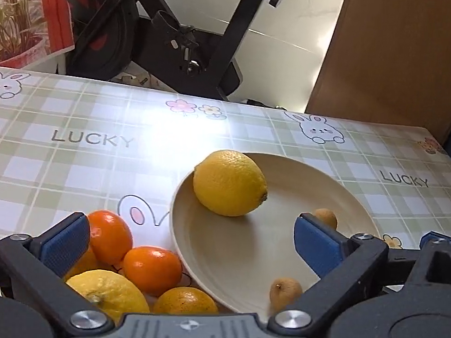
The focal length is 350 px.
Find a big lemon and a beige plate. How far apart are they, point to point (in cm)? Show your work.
Big lemon: at (229, 183), depth ≈ 27.6 cm
Beige plate: at (234, 258), depth ≈ 26.5 cm
Gap in the image plane ≈ 6.1 cm
Depth gap = 27.6 − 26.5 = 1.1 cm
Total distance = √(gap in the image plane² + depth gap²) = √(6.1² + 1.1²) = 6.2 cm
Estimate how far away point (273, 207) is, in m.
0.32
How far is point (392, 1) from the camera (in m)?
0.52
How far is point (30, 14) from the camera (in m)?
0.98
